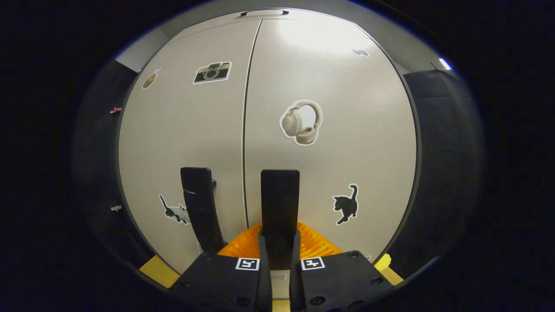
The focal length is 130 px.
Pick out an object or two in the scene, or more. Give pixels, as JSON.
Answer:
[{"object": "headphone sticker", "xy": [302, 122]}, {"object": "cat sticker", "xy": [345, 204]}]

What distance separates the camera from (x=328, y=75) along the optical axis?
0.136 m

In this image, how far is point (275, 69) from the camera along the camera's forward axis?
129 millimetres

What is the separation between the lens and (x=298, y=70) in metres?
0.132
